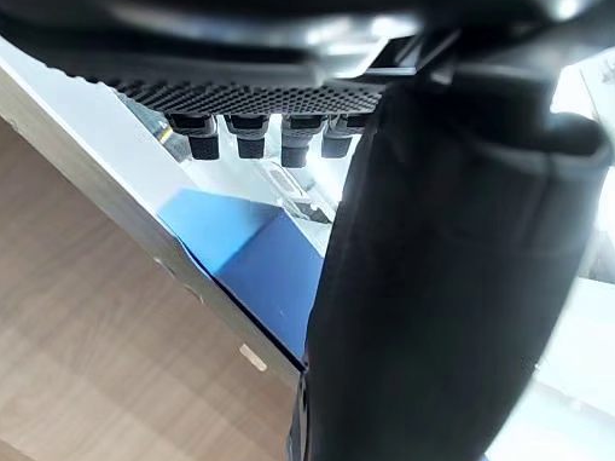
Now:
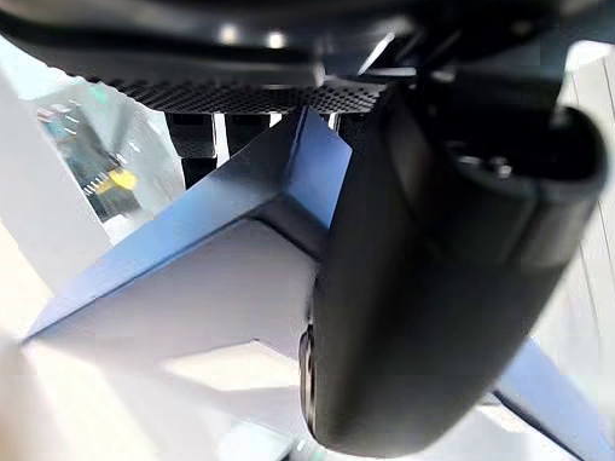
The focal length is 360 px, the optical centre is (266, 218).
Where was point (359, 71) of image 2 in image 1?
on the gripper
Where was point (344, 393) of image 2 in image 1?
on the gripper
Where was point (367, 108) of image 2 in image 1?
on the gripper
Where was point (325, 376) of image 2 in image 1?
on the gripper
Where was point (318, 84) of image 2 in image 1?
on the gripper
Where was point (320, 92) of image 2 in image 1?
on the gripper
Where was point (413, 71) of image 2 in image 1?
on the gripper
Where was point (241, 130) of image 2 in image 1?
on the gripper
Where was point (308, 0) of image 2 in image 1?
on the gripper
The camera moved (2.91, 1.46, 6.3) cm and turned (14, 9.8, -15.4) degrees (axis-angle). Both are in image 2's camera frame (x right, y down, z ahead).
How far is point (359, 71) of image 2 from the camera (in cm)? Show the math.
Same point in image 1: it moves with the camera, so can't triangulate
Depth ~ 5.6 cm
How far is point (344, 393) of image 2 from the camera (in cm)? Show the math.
Same point in image 1: it moves with the camera, so can't triangulate
Depth ~ 7.1 cm
